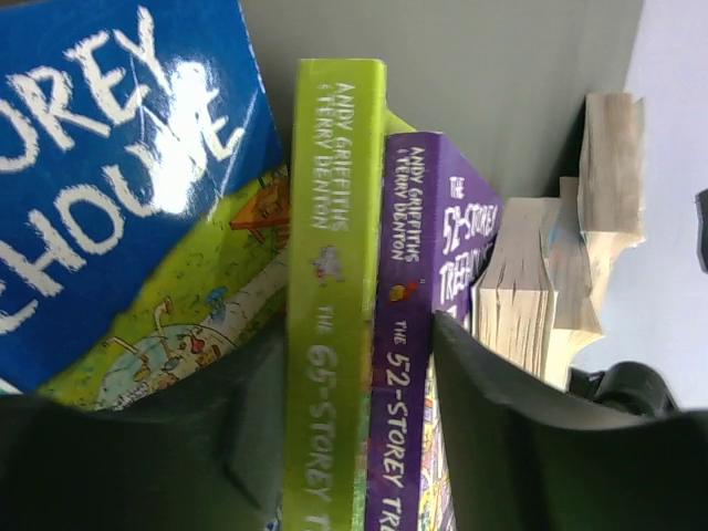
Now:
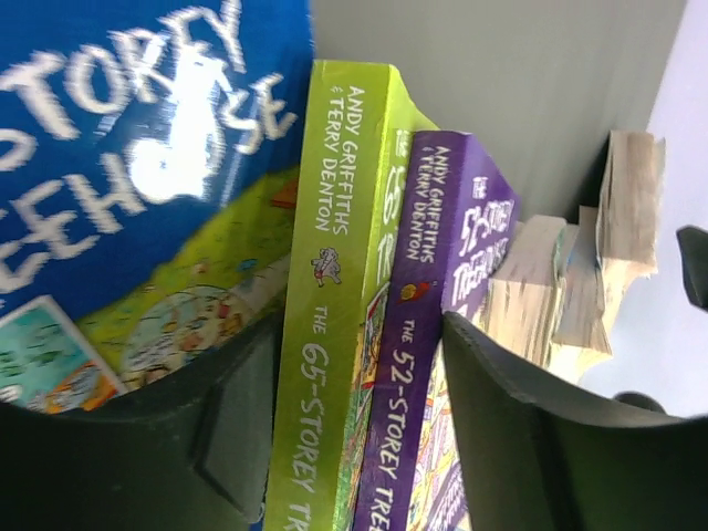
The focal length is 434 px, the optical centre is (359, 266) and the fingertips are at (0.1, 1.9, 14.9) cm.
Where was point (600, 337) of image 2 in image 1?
[589, 317]
